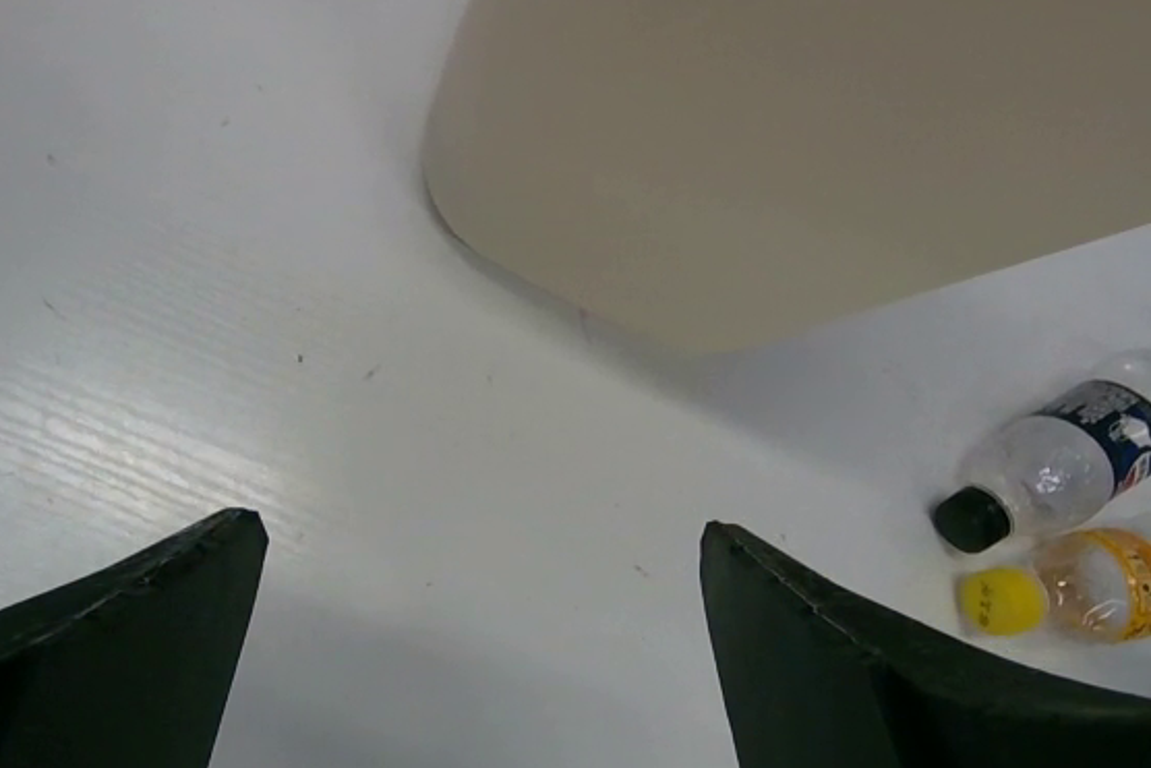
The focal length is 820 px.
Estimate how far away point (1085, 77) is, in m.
0.16
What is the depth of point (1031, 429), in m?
0.41
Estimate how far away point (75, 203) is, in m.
0.30
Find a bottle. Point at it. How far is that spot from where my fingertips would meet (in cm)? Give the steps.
Where the fingertips would meet: at (476, 535), depth ≈ 14.9 cm
Bottle: at (1054, 466), depth ≈ 38.5 cm
Forward = object depth - fingertip depth = 38.5 - 14.9 = 23.6 cm
Right of the fingertips ≈ 26.7 cm
Down from the fingertips ≈ -0.6 cm
Distance = √(forward² + right² + down²) = √(23.6² + 26.7² + (-0.6)²) = 35.6 cm
